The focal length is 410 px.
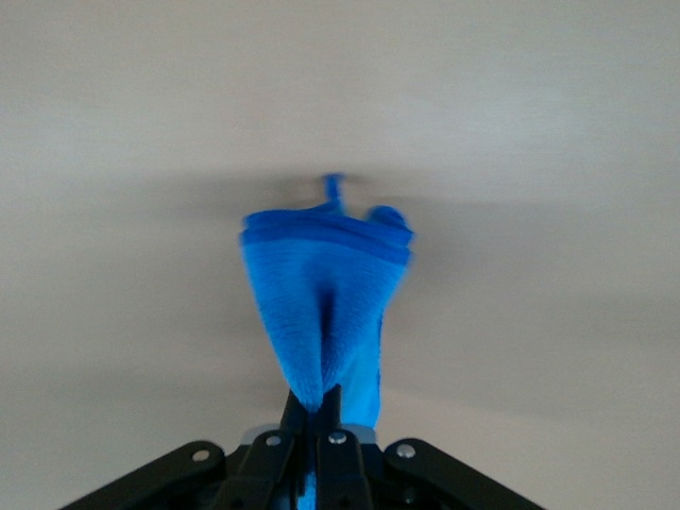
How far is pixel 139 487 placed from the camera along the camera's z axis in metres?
0.097

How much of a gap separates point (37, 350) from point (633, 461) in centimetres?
44.9

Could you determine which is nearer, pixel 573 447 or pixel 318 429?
pixel 318 429

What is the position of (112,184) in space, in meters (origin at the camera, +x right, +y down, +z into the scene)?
(-0.160, -0.050, 0.283)

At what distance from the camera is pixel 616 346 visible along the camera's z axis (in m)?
0.269

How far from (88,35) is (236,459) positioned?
283mm

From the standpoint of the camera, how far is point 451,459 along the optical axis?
0.348ft

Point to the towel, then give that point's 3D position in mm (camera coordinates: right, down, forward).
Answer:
(326, 309), at (-6, 20, 158)

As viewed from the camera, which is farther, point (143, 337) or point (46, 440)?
point (46, 440)

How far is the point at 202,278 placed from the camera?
291mm

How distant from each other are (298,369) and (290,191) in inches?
6.11

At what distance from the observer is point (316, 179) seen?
267 millimetres

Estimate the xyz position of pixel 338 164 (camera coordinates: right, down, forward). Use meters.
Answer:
(-0.003, -0.059, 0.264)

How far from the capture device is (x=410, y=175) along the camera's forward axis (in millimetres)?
261

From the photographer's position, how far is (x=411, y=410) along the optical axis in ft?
0.966

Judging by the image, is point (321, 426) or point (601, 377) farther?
point (601, 377)

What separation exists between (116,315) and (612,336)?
0.348 m

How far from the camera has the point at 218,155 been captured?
27.1 cm
